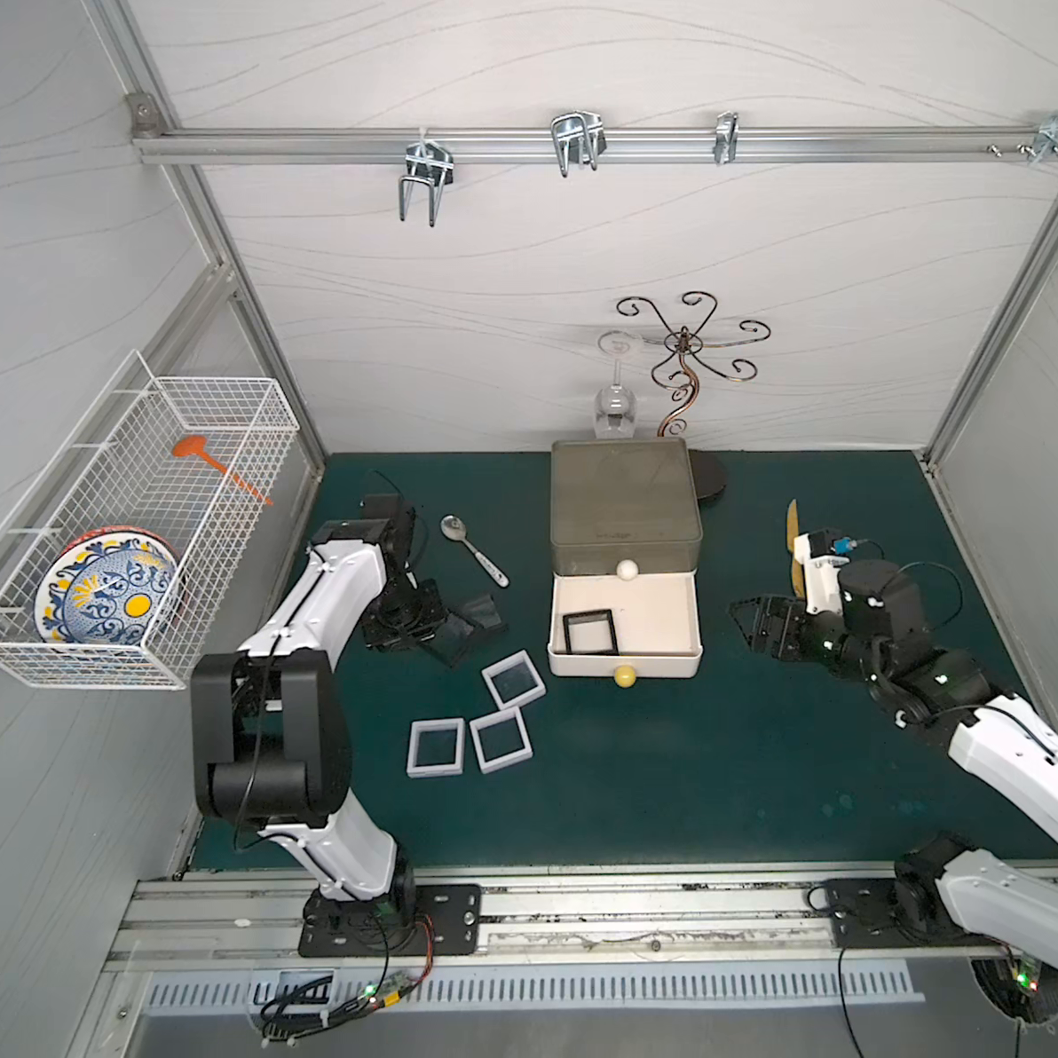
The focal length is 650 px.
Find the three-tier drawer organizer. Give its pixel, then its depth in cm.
(627, 538), 85.3 cm
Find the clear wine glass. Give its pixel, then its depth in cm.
(614, 406), 97.1 cm
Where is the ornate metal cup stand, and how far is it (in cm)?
(675, 372), 86.9 cm
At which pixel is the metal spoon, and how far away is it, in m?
(451, 525), 1.109 m
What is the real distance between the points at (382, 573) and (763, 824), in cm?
56.9
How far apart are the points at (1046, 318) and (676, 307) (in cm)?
55.4
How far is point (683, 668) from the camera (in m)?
0.859
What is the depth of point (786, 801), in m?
0.838
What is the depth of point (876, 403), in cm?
118.8
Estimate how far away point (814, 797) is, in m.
0.837
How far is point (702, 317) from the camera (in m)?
0.980
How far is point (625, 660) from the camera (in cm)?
84.3
